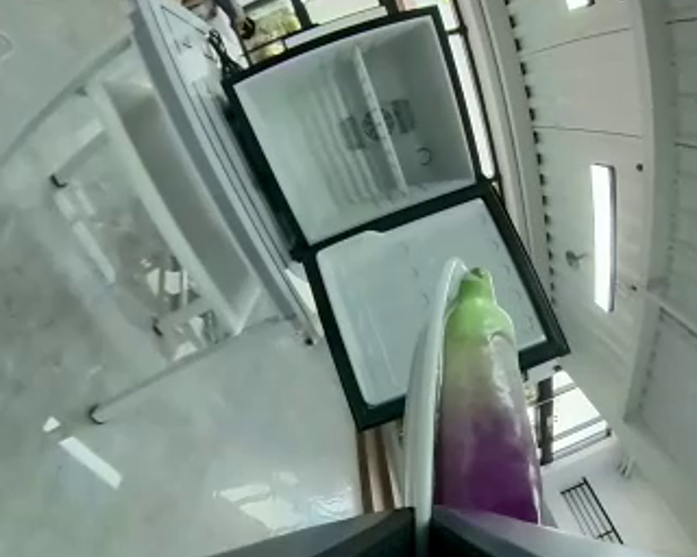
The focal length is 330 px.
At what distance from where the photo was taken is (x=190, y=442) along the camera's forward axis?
120.1cm

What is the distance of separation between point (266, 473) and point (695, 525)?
138.86 inches

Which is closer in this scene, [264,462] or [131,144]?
[131,144]

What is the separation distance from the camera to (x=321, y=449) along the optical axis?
82.26 inches

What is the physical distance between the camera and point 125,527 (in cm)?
76.2

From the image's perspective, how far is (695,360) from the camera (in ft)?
5.28

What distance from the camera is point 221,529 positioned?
1070mm

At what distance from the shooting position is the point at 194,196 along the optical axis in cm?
82.6

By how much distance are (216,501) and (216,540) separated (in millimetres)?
160

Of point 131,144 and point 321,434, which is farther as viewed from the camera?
point 321,434

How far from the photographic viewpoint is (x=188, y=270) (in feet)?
2.64

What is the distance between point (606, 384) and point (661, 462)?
3.658 ft

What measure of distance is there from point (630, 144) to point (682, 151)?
507mm

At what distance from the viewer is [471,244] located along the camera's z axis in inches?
26.99

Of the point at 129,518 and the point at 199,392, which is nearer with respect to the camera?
the point at 129,518

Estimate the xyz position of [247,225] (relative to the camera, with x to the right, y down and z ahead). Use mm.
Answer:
(-202, -109, 674)

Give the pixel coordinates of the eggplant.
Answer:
(486, 425)

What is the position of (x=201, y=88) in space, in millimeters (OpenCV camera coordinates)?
(-303, -391, 644)
